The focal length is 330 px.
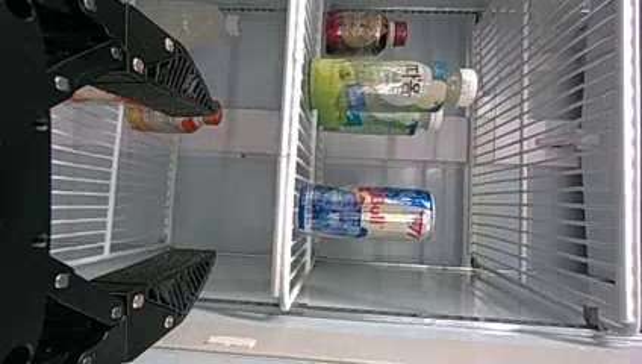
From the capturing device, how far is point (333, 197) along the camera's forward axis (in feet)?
1.059

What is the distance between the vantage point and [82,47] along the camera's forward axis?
0.368 ft

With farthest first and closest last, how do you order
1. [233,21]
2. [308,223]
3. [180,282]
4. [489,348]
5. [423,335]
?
[233,21] > [308,223] > [423,335] > [489,348] > [180,282]

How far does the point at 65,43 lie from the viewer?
108 millimetres

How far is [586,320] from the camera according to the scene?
299 millimetres

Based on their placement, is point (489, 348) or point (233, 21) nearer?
point (489, 348)

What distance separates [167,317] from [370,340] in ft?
0.557

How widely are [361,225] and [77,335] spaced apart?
0.244 m

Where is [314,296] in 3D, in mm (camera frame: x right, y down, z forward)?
(-13, 124, 351)

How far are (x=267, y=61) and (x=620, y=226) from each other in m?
0.588

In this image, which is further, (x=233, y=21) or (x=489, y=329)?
(x=233, y=21)

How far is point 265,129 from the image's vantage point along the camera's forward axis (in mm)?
631

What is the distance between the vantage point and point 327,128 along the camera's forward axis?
47.3 cm

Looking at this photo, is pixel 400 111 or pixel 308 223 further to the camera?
pixel 400 111

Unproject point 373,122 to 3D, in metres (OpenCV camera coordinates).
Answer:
(0.066, -0.081, 0.459)

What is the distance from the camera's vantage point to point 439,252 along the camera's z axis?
2.002 ft

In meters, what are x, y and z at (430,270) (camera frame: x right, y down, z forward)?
(0.179, 0.154, 0.562)

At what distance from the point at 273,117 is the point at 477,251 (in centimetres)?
44.4

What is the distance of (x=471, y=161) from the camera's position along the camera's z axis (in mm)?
588

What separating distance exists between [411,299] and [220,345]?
214 mm

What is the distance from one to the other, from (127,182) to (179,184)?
3.91 inches

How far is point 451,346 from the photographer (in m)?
0.249

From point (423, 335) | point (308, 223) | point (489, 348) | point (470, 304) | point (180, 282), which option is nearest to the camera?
point (180, 282)
